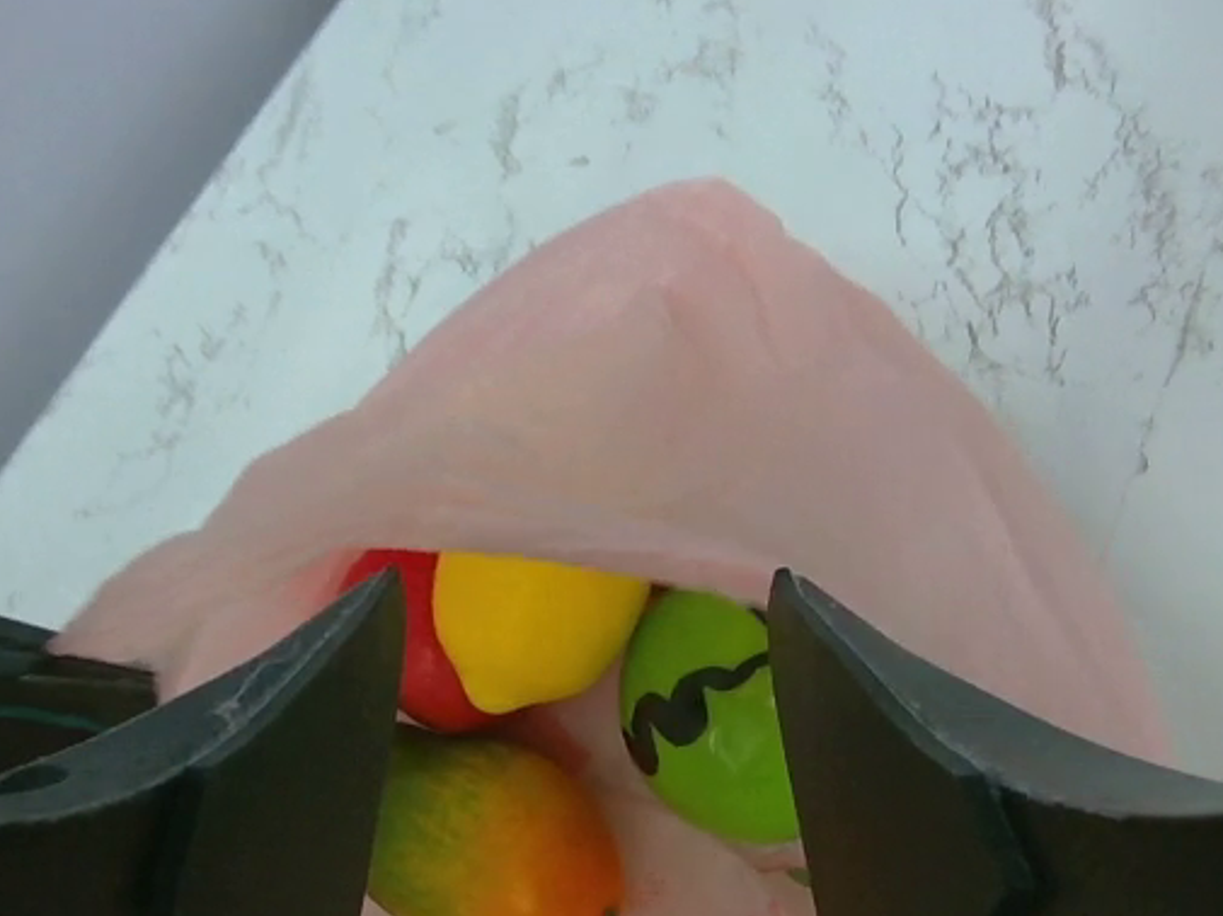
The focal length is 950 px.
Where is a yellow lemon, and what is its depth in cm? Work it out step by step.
Position in the image: (529, 628)
Edge pixels: (435, 624), (619, 653)
Apparent size = sqrt((619 - 435)^2 + (653 - 624)^2) = 186 px
True size: about 5.5 cm
Distance from the camera = focal length * true size / apparent size = 950 * 5.5 / 186 = 28.1 cm
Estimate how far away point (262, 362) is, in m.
0.529
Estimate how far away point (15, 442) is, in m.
0.642
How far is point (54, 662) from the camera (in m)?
0.173
